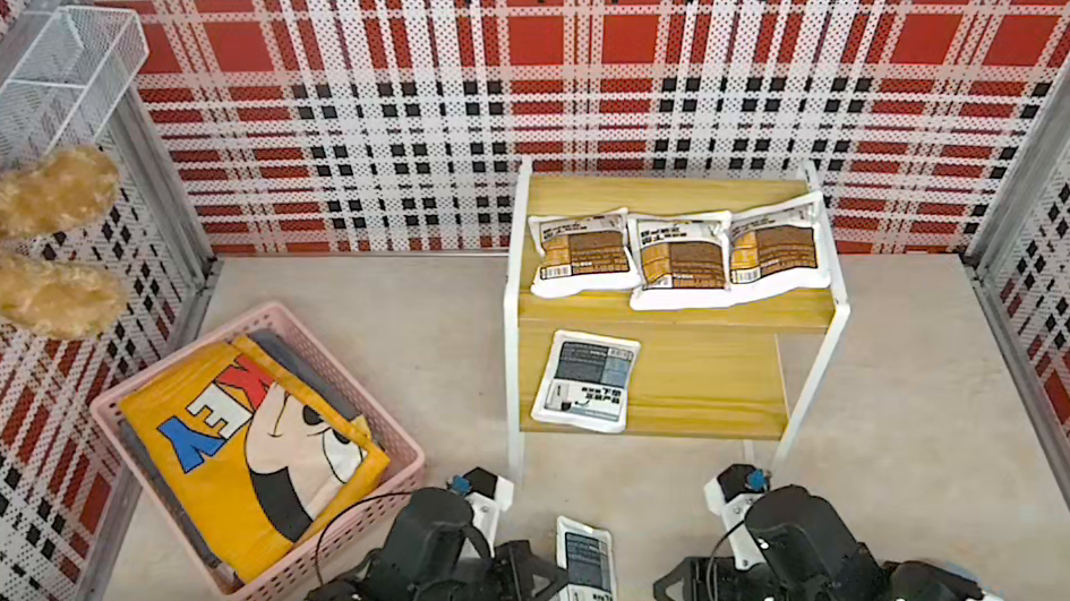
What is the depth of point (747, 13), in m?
0.991
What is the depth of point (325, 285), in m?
1.250
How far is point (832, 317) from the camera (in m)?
0.710
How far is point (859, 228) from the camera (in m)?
1.252
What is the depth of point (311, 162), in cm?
116.5
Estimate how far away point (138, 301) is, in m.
1.127
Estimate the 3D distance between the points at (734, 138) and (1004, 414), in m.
0.506
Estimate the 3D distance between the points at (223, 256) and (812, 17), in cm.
90.1
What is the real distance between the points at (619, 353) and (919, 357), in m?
0.475
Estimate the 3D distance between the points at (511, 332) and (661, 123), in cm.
52.4
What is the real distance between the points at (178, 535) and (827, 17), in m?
0.941
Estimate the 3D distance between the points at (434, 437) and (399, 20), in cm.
52.0
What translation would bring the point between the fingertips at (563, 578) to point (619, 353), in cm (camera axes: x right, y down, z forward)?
6.2, -22.8, 6.2
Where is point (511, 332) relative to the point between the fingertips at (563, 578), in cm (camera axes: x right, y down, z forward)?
-4.6, -25.0, -11.2
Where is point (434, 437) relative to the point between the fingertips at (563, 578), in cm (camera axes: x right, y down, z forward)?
-16.9, -11.4, 24.9
